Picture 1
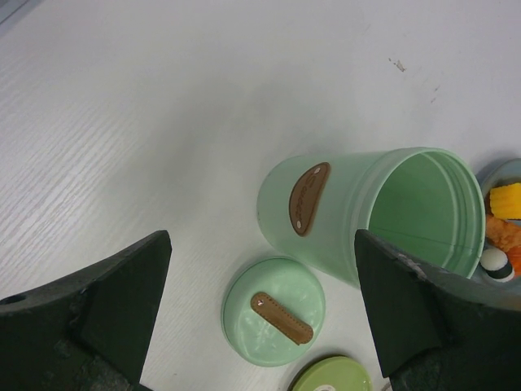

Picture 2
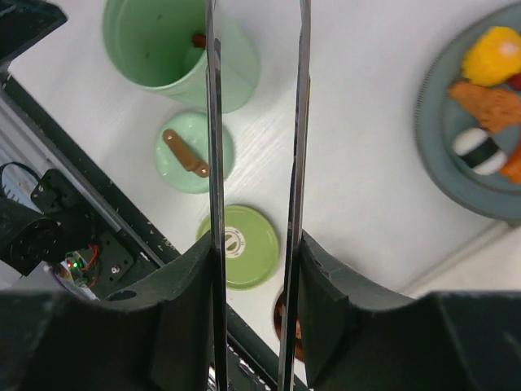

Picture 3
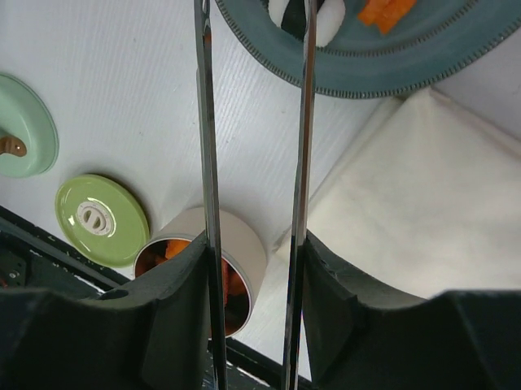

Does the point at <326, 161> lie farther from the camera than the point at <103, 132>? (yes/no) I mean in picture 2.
No
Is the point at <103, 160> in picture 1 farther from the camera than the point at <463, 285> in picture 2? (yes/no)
No
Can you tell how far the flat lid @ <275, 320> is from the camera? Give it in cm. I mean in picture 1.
29.5 centimeters
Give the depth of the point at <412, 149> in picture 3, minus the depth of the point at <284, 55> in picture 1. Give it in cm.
-8.2 centimeters
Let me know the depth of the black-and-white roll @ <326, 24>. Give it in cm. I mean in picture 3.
19.5 centimeters
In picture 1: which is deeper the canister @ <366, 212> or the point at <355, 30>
The point at <355, 30>
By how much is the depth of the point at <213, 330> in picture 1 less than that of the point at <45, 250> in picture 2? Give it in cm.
7.7 centimeters
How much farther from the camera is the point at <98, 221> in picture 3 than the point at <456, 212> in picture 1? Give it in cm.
12.9 centimeters
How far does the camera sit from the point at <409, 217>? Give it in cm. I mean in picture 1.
25.6 centimeters
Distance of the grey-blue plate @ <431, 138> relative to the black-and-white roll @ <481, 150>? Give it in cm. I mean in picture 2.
4.7 centimeters
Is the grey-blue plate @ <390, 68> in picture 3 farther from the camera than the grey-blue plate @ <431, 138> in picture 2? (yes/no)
No
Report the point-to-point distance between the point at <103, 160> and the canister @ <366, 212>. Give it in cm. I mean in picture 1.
20.7 centimeters
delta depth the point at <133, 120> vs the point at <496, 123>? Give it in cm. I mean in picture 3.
7.5 centimeters
